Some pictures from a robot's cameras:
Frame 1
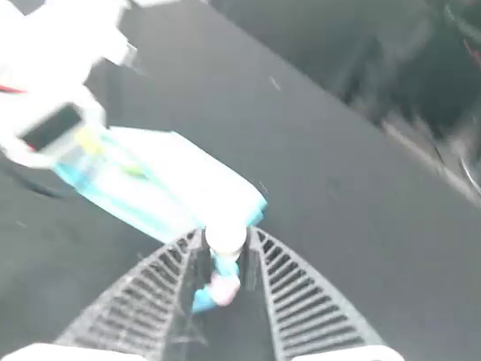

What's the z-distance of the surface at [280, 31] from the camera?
The depth is 85.8 centimetres.
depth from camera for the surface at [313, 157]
Estimated at 47.6 centimetres.
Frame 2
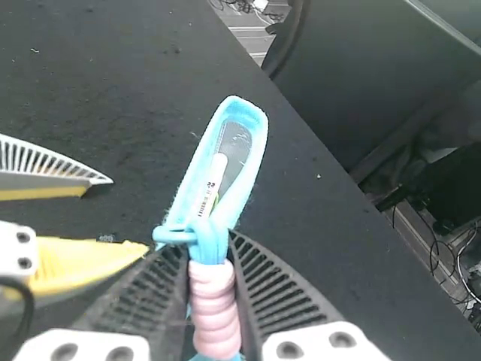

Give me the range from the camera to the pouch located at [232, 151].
15.8 centimetres.
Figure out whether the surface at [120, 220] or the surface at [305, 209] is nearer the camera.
The nearer one is the surface at [120, 220].
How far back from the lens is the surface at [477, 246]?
It's 132.9 centimetres away.
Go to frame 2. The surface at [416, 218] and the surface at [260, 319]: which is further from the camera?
The more distant is the surface at [416, 218].
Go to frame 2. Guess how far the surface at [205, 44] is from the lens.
Estimated at 56.0 centimetres.
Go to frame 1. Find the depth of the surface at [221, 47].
Its depth is about 55.6 centimetres.
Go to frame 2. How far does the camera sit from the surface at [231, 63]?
Looks like 55.5 centimetres.
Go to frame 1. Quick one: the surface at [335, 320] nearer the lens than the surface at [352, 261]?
Yes
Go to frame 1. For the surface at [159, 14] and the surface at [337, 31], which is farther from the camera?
The more distant is the surface at [337, 31].
